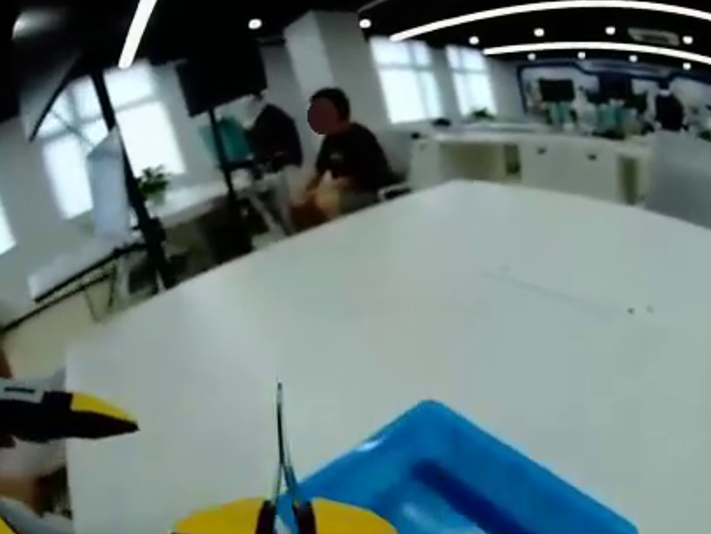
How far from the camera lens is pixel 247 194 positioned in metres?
2.05

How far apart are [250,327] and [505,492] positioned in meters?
0.38

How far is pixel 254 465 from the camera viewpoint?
0.26 metres

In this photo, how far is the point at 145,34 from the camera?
2.83 m

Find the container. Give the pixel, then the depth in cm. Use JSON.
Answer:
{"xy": [418, 465], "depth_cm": 23.1}

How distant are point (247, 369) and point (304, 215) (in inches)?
75.19

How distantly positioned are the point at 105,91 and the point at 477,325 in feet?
2.97

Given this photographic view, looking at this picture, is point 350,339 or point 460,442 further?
point 350,339

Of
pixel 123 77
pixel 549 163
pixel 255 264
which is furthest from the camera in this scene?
pixel 123 77

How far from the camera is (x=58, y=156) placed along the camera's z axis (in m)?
2.75

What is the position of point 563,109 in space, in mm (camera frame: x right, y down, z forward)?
(2992, -2265, 4262)

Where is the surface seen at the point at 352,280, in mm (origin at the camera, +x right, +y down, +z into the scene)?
(-5, 20, 566)

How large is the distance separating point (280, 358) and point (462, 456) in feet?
0.80

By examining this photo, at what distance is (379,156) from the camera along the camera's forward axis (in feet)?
6.84

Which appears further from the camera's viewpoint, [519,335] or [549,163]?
[549,163]

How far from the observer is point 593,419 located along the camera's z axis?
24.5 centimetres

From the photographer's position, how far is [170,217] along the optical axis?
1.80 meters

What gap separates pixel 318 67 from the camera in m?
3.42
